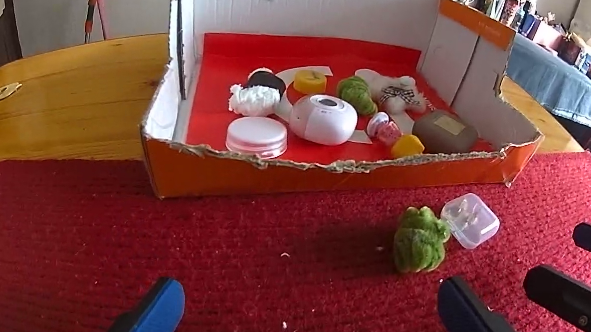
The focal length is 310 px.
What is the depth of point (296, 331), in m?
0.128
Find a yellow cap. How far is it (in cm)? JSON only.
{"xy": [308, 82], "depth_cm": 26.1}
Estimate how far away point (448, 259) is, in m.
0.168
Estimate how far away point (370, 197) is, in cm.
19.2
